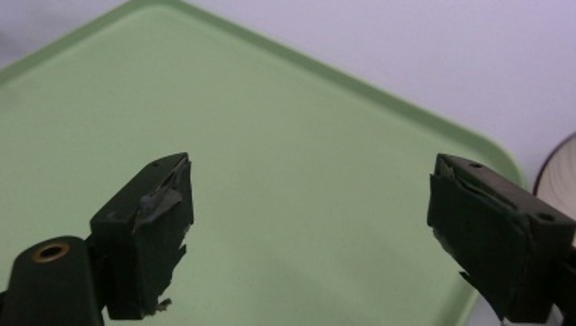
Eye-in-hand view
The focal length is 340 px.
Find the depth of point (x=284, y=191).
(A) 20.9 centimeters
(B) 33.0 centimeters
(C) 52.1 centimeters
A
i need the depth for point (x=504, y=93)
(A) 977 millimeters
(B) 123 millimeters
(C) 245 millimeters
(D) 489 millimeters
C
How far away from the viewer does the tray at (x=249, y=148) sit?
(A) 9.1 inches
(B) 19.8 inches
A
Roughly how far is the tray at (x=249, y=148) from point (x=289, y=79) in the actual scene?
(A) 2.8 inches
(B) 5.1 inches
A
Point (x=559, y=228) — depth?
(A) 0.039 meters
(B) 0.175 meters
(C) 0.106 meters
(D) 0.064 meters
D
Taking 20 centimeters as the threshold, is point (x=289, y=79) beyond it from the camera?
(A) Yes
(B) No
A
